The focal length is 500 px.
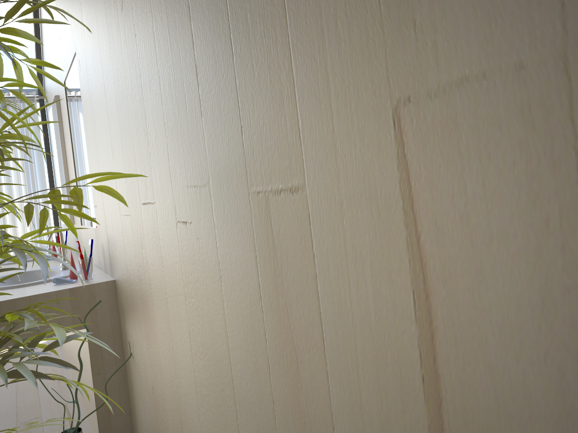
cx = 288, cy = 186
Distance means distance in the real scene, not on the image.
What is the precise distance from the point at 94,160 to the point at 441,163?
2074mm

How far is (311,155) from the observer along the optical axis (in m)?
0.64

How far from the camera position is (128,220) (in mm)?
1719

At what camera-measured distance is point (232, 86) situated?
0.84 meters

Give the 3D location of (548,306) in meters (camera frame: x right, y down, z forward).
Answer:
(0.19, 0.09, 0.37)

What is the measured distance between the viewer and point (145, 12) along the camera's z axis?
4.13 feet

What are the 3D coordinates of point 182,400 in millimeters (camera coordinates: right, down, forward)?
(-289, 579, 1349)

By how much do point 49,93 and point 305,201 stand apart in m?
3.82

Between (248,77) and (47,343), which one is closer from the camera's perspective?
(248,77)

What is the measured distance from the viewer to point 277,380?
2.64 feet

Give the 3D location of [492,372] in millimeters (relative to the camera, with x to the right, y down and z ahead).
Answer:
(174, 159, 426)

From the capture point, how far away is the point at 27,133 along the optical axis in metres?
4.20

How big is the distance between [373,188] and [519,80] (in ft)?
0.66

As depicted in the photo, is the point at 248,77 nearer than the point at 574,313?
No

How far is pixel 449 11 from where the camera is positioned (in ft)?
1.40

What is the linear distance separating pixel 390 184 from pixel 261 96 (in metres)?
0.31

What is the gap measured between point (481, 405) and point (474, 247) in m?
0.14

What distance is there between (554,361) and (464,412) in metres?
0.12

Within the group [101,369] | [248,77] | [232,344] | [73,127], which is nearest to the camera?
[248,77]

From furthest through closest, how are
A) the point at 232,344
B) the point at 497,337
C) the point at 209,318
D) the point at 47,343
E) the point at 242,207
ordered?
the point at 47,343
the point at 209,318
the point at 232,344
the point at 242,207
the point at 497,337

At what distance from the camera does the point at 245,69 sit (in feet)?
2.58

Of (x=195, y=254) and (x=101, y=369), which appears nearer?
(x=195, y=254)

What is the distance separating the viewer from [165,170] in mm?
1249
